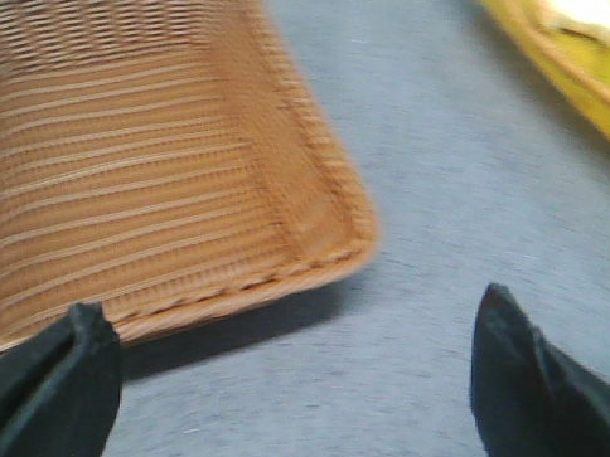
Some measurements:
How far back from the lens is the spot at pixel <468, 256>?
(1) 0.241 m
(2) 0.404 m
(2) 0.404 m
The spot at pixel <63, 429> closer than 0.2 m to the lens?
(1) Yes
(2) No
(1) Yes
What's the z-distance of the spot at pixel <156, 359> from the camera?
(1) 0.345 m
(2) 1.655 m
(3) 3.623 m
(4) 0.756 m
(1) 0.345 m
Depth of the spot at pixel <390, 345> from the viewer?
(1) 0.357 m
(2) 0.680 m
(1) 0.357 m
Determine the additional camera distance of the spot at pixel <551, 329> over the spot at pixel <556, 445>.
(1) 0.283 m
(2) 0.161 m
(1) 0.283 m
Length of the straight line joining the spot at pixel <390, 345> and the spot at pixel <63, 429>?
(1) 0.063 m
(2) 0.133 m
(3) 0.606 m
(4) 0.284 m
(4) 0.284 m
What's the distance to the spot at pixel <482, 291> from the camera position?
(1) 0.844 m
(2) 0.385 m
(2) 0.385 m
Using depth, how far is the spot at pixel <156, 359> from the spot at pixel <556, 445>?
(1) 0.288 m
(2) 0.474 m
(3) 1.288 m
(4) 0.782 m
(1) 0.288 m
